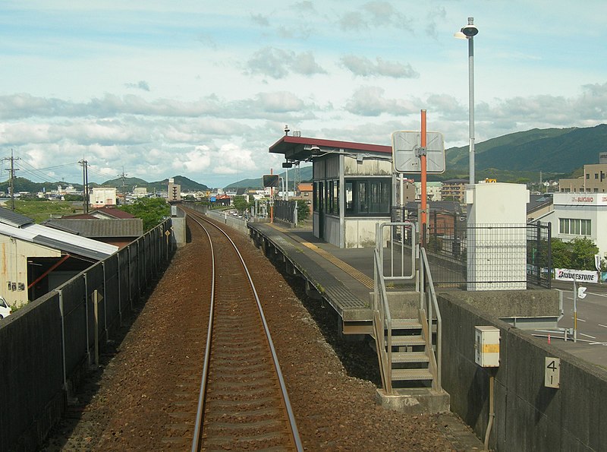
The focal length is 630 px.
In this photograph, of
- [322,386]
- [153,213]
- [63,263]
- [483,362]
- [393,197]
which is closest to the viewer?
[483,362]

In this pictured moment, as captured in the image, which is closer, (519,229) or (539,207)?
(519,229)

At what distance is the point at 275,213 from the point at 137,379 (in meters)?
32.1

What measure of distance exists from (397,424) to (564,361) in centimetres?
255

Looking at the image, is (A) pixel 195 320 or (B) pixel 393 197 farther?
(B) pixel 393 197

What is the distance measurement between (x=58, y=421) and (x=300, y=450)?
311cm

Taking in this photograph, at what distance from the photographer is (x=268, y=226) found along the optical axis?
33969 mm

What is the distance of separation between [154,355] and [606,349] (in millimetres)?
23598

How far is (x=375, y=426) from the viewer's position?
7.04 m

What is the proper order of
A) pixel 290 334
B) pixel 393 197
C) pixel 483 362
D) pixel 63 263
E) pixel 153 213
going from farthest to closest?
pixel 153 213
pixel 63 263
pixel 393 197
pixel 290 334
pixel 483 362

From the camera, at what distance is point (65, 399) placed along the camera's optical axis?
793 centimetres

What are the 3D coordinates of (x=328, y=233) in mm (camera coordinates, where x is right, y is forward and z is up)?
(842, 21000, -251)

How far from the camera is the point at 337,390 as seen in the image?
8.46 m

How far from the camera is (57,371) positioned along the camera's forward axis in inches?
304

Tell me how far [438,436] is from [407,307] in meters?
2.35

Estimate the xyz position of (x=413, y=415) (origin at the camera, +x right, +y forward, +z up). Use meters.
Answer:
(1.30, 7.54, -2.26)

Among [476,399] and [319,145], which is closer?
[476,399]

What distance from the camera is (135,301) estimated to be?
16031 millimetres

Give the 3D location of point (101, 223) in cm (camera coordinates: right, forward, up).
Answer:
(-1099, 3447, 12)

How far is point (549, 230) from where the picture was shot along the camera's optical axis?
8781 mm

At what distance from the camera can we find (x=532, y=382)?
5.71 m

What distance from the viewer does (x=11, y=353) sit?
238 inches

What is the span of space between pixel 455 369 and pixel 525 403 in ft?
6.12
